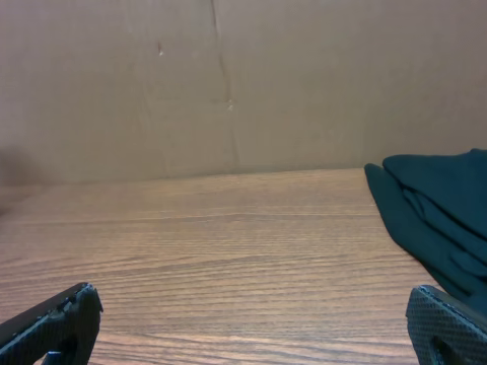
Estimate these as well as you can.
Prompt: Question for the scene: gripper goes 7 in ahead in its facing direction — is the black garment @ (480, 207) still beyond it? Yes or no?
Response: yes

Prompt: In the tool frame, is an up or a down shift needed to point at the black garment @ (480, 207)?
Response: down

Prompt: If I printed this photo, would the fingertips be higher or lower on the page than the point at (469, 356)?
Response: higher

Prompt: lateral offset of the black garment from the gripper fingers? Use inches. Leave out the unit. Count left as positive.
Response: -11.4

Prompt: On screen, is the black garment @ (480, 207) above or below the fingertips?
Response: above

